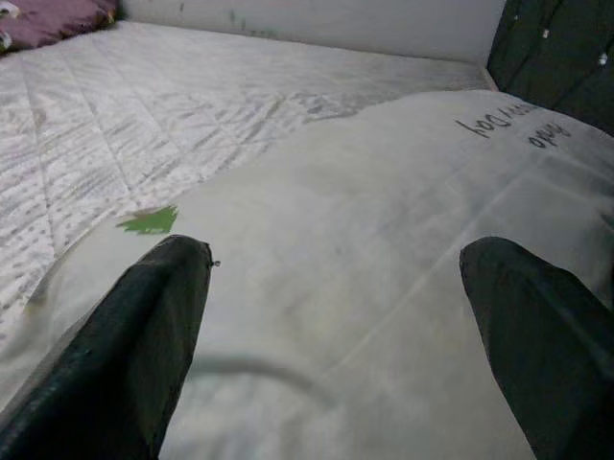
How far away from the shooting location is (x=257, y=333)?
0.589 feet

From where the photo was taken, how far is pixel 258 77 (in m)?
0.933

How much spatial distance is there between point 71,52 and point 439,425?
3.945ft

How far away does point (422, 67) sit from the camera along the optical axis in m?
1.075

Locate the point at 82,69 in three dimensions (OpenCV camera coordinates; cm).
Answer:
(-51.0, -36.3, 90.3)

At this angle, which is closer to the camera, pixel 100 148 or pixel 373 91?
pixel 100 148

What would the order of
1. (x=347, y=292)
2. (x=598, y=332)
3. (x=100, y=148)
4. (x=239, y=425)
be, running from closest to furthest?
(x=598, y=332)
(x=239, y=425)
(x=347, y=292)
(x=100, y=148)

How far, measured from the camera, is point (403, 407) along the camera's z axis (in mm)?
156

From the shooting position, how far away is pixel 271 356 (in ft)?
0.564

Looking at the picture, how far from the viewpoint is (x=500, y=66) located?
968 millimetres

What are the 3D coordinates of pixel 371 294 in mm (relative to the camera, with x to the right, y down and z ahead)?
(32, 33, 191)

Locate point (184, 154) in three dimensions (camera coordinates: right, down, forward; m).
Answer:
(-0.186, -0.111, 0.606)

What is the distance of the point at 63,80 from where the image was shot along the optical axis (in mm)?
838

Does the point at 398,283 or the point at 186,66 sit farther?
the point at 186,66

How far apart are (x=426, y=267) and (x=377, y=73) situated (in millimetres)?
920

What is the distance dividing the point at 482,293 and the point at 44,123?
30.50 inches

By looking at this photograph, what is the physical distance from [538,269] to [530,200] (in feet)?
0.695

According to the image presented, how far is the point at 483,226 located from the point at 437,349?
0.301 feet

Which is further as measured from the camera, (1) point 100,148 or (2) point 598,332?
(1) point 100,148

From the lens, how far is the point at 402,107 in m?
0.382

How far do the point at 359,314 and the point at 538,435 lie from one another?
0.112 meters

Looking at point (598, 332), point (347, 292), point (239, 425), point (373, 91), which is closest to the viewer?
point (598, 332)

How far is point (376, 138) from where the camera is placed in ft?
0.995
